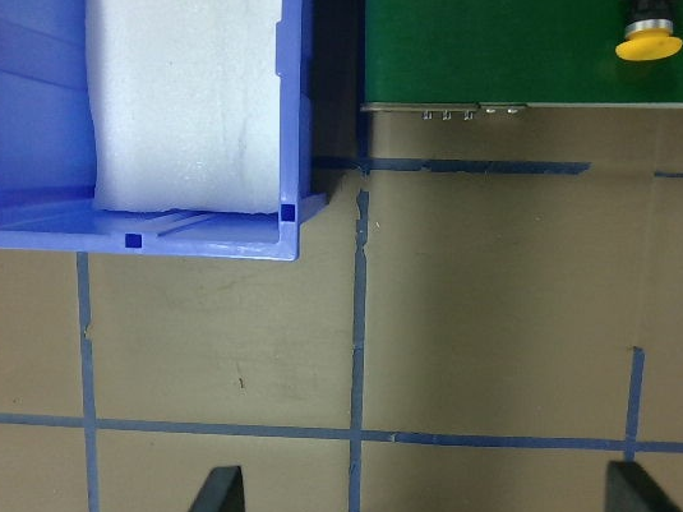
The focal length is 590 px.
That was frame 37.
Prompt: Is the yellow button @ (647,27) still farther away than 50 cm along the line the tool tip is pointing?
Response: No

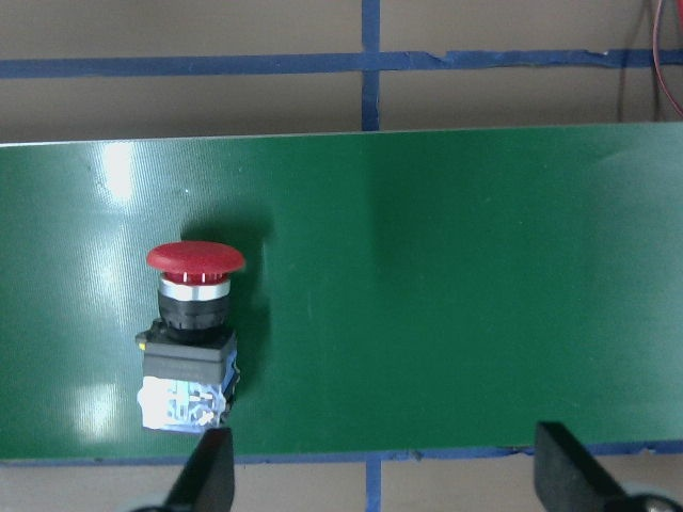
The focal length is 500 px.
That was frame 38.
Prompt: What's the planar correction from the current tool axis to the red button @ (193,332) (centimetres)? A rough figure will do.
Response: Left by 8 cm, up by 2 cm

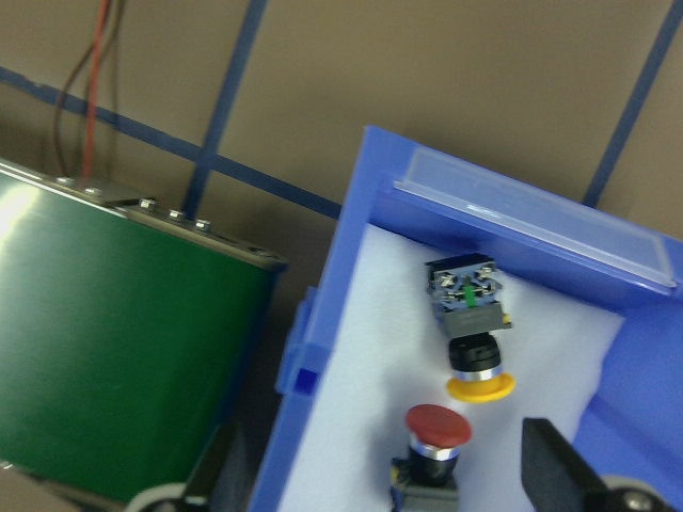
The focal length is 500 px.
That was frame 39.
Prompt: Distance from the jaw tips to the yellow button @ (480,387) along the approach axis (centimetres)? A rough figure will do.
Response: About 12 cm

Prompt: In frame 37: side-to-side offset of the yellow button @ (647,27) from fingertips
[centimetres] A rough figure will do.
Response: Right by 16 cm

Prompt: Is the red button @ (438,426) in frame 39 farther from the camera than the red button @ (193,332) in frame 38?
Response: Yes

